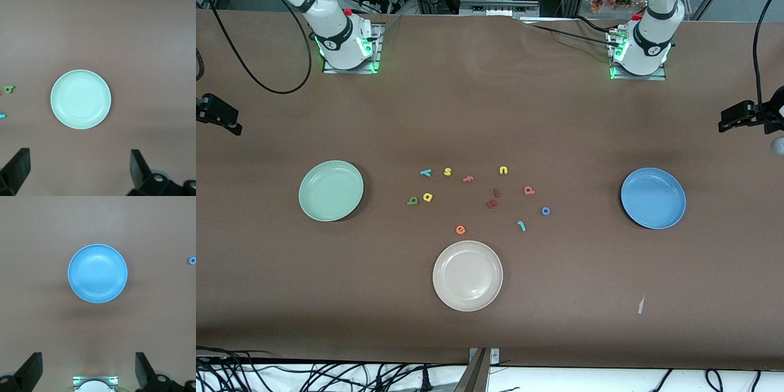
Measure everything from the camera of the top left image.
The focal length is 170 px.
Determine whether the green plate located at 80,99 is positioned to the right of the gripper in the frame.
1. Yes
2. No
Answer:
2
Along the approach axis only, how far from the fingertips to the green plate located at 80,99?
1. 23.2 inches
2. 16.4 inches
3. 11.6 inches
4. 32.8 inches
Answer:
2
